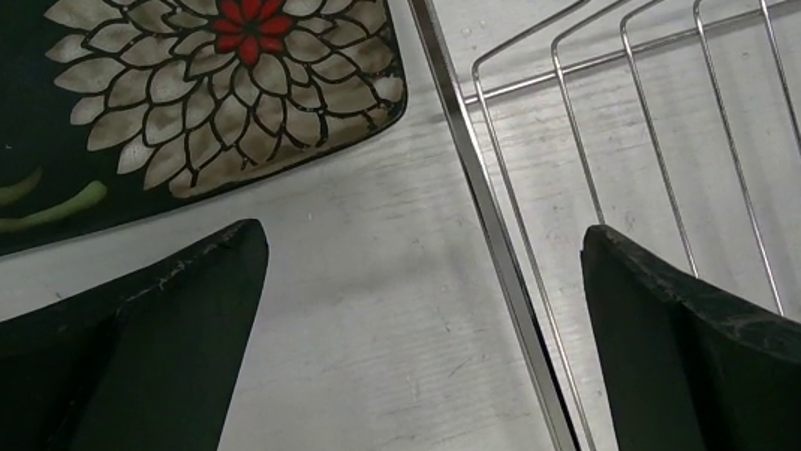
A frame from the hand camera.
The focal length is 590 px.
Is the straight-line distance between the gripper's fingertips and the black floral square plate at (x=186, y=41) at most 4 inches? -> no
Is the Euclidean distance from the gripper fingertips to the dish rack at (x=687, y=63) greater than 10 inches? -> no
